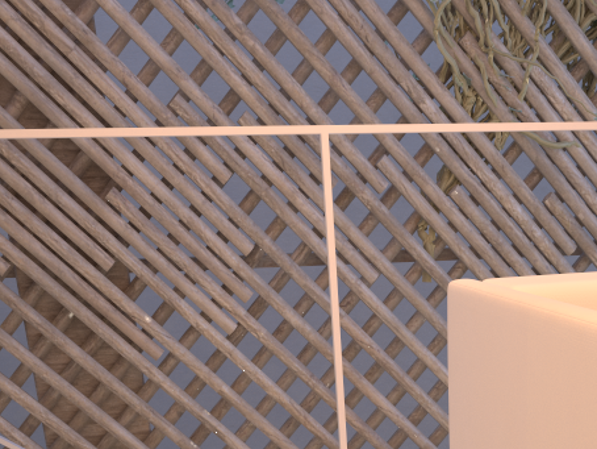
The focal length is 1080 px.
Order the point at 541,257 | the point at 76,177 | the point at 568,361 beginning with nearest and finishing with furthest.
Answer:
the point at 568,361 < the point at 76,177 < the point at 541,257

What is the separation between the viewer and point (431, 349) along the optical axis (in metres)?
2.90

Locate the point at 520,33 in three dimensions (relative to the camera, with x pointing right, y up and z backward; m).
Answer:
(0.51, 0.41, -2.89)

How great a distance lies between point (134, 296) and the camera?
2.76m

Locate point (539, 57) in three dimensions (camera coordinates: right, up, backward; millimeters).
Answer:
(563, 362, -2893)

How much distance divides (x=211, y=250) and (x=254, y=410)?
36cm

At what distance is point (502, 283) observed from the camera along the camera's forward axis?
94 cm

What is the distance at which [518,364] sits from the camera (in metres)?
0.76

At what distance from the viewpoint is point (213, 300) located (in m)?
2.80

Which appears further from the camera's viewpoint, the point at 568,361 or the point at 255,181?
the point at 255,181

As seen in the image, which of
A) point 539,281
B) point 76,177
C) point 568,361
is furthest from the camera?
point 76,177

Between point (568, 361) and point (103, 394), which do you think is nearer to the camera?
point (568, 361)

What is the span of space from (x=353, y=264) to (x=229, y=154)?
0.35 metres

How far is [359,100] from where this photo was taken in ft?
9.20

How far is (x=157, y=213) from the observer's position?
2.71m

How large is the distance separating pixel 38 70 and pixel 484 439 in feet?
6.48

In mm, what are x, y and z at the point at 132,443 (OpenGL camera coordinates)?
(-408, -480, -2695)

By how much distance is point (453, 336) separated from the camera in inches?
38.4

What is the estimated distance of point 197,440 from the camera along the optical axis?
2.78 m

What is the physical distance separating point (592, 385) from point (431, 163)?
3707 mm

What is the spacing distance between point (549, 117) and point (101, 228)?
1072mm

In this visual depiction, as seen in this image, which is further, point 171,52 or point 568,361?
point 171,52

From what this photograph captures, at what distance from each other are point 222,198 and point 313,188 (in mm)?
207
